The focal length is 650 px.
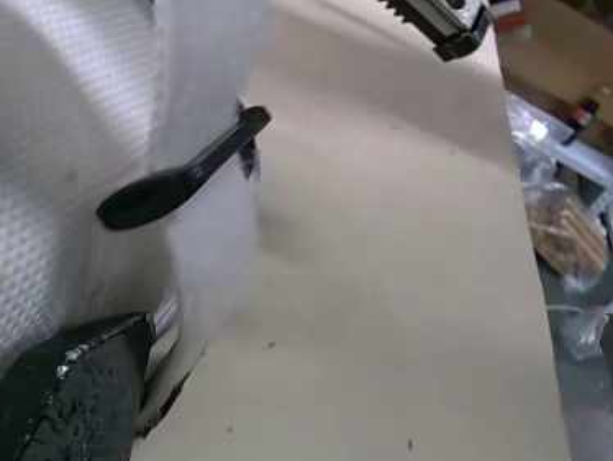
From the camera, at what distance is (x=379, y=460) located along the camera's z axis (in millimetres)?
140

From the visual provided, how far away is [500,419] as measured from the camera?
0.162m

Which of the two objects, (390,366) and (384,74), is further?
(384,74)

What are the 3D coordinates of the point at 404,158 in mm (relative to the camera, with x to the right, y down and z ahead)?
(35, -25, 230)

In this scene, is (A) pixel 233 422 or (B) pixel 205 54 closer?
(B) pixel 205 54

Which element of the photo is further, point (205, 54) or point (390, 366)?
point (390, 366)

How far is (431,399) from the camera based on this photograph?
6.22 inches

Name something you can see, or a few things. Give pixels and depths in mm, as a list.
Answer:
- white strap (202, 91): 85 mm

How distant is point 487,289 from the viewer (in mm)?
198

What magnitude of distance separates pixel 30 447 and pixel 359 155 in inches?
6.77

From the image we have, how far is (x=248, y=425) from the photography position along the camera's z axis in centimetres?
13.4

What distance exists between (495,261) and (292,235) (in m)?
0.074

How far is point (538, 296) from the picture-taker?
0.680 feet

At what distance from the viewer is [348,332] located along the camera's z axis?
16.3 cm

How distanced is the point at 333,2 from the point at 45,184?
0.767 ft

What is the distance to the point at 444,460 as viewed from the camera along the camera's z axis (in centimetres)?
14.6

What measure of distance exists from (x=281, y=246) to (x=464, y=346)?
0.058 metres

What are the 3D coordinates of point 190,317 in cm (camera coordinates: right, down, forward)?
(-1.9, 1.4, 10.6)
